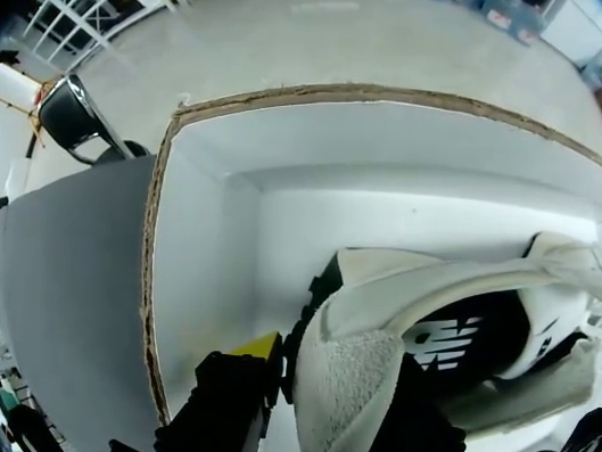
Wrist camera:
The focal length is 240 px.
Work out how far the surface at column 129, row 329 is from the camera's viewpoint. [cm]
17

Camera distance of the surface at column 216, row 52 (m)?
1.18

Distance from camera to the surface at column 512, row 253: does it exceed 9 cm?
Yes.

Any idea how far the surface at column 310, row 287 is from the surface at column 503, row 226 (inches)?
6

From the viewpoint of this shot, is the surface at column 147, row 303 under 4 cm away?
No.

